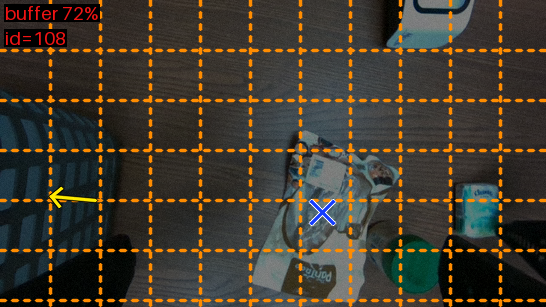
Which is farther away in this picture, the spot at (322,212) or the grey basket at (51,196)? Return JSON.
{"value": "spot at (322,212)"}
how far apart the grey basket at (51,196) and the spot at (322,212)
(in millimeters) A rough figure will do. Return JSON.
{"value_mm": 293}
